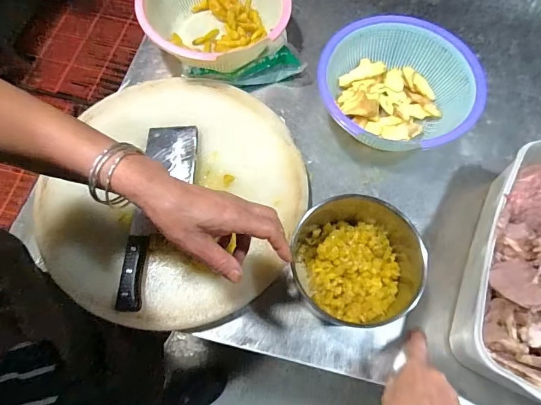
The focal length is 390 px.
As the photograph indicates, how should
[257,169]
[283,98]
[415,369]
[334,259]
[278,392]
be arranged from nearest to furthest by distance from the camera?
[415,369]
[334,259]
[257,169]
[283,98]
[278,392]

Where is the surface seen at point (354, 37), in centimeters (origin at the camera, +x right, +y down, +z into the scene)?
(14.0, -27.5, 64.2)

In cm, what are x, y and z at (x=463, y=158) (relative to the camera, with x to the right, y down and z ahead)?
(30.7, -7.0, 61.5)

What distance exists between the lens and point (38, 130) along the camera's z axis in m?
0.335

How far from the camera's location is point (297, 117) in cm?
65.0

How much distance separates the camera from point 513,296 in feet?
1.417

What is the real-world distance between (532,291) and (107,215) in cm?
54.6

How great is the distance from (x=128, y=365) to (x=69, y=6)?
1.484 m

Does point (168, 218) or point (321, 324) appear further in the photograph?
point (321, 324)

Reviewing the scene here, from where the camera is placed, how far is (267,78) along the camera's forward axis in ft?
2.159

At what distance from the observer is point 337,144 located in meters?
0.632

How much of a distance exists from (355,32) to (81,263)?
0.546 m

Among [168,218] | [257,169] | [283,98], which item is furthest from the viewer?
[283,98]

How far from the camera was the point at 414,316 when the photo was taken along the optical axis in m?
0.565

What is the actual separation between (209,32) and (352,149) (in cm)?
33.5

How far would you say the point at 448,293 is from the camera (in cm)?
54.6

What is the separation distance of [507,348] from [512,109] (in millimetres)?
422

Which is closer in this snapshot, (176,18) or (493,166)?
(493,166)

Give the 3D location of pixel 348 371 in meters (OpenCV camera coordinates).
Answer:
(0.101, 0.219, 0.501)

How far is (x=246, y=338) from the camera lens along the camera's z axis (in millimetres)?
515

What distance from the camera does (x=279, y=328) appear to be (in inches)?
20.52

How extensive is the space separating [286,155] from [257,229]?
0.815 ft

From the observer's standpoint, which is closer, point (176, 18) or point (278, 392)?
point (176, 18)
